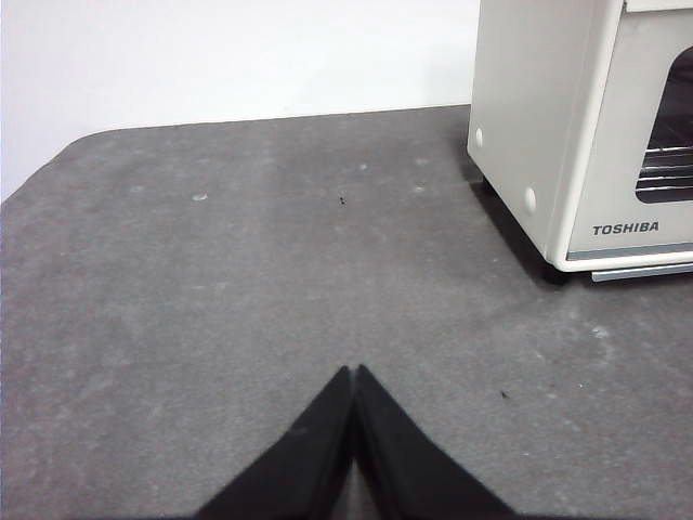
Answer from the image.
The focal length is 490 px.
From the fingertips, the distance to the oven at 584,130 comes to 21.3 centimetres.
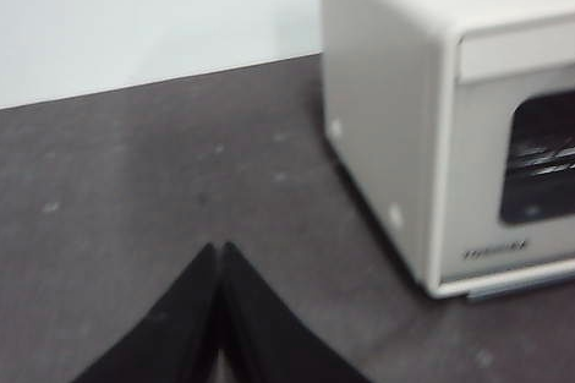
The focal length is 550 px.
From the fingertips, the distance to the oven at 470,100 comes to 20.2 centimetres.
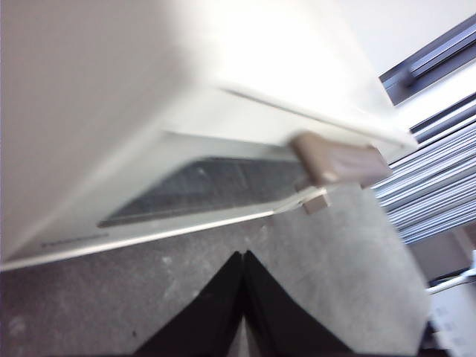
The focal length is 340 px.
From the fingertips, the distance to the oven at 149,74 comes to 7.1 centimetres.
